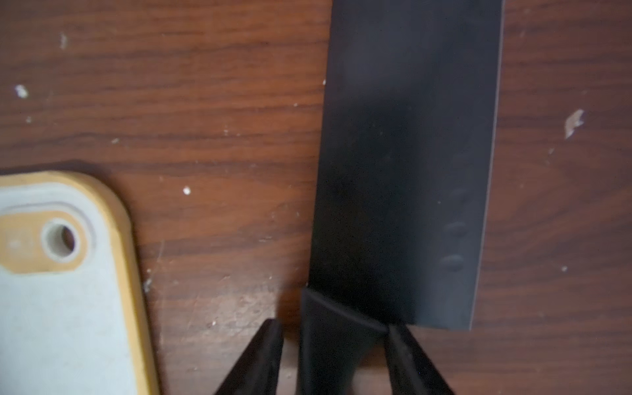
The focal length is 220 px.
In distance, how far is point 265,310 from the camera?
0.319 feet

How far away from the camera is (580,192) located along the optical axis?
0.298 ft

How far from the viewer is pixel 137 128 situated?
0.312 ft

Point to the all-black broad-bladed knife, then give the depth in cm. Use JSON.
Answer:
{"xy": [404, 171], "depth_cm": 9.1}

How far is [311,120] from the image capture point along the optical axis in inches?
3.64

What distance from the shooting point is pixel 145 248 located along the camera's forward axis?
9.8 cm

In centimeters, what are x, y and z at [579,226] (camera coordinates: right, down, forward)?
(10.8, 1.1, 9.2)

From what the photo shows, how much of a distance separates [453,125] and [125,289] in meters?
0.151

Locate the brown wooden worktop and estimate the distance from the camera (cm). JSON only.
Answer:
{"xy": [204, 102], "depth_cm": 9.3}

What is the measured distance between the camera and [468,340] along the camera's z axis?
9.6 cm

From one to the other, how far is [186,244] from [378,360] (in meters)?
0.095

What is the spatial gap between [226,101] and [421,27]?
0.084 metres

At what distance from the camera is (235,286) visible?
9.7cm

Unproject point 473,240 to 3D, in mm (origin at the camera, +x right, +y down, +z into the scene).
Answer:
(63, 17, 92)

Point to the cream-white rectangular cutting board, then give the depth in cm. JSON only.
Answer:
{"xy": [61, 308], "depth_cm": 9.8}

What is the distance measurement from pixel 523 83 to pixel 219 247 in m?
0.141

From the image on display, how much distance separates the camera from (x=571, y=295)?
0.094 metres
